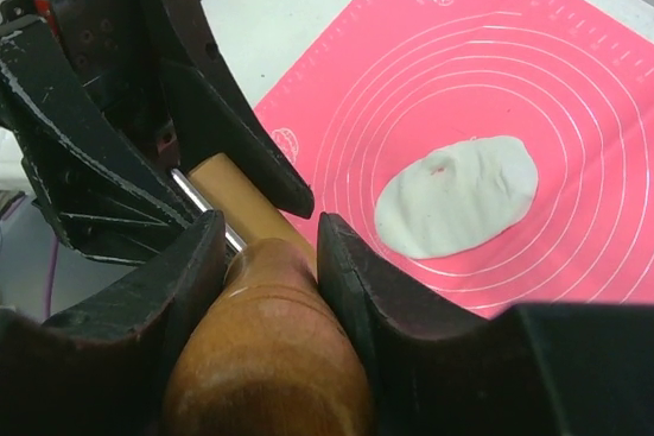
To put a marker next to the dough on the side nearest the wooden rolling pin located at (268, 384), should it go on the right or left of the dough in the photo?
A: right B: left
Answer:
B
Tap the wooden rolling pin on its right side, camera view. Does the wooden rolling pin end up closer or farther, relative to the dough?
A: farther B: closer
Answer:
A
